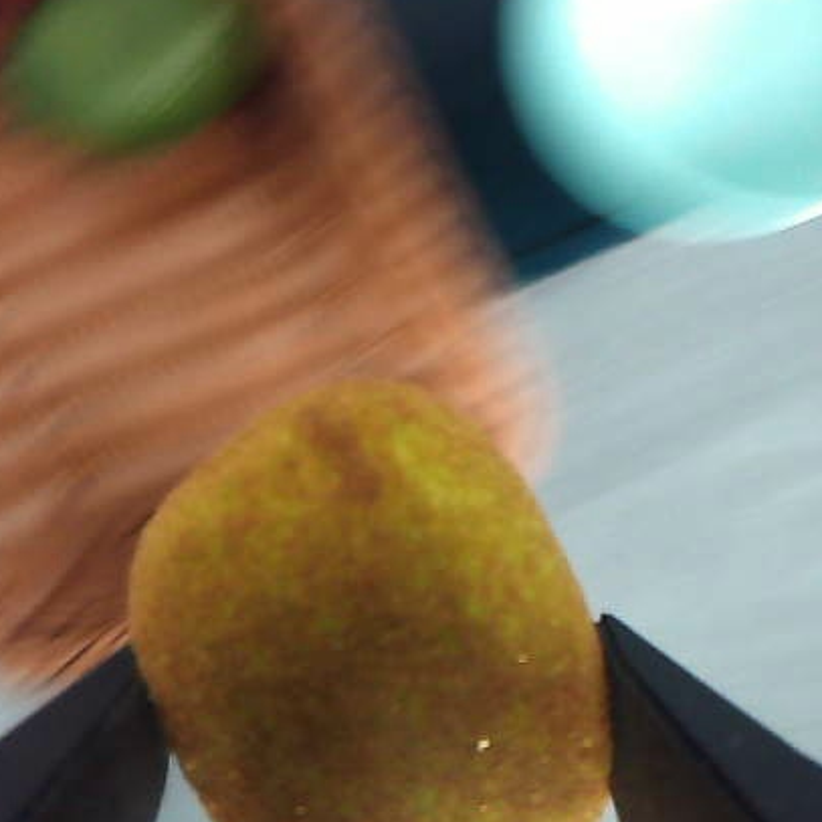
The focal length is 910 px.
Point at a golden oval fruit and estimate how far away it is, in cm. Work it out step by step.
Position in the image: (374, 649)
Opposite edges: (181, 762), (571, 567)
Size in the image = √((571 - 181)² + (762 - 567)²) = 436 px
True size ≈ 5.1 cm
Distance = focal length · true size / size in the image = 910 · 5.1 / 436 = 10.6 cm
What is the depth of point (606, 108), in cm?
31.8
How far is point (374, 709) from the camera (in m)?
0.101
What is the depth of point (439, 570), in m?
0.102
